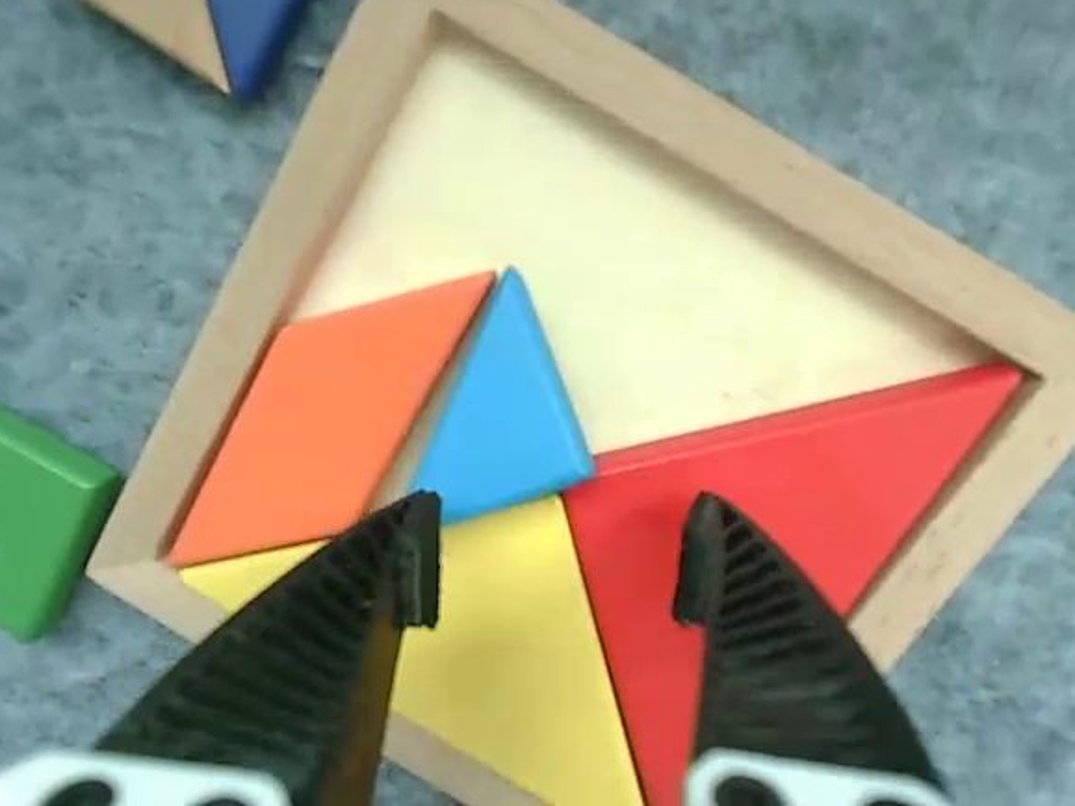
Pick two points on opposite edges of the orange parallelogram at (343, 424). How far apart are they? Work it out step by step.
Real size ~ 2.6 cm
Opposite edges: (256, 373), (395, 454)
Apparent size = sqrt((395 - 256)**2 + (454 - 373)**2) = 161 px
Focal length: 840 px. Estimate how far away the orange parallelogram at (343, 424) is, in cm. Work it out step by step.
Depth = focal length * real size / apparent size = 840 * 2.6 / 161 = 13.6 cm
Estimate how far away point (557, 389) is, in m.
0.125
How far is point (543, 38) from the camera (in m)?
0.118
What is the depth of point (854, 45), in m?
0.121
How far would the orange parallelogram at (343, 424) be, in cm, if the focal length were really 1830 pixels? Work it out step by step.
Depth = focal length * real size / apparent size = 1830 * 2.6 / 161 = 29.6 cm
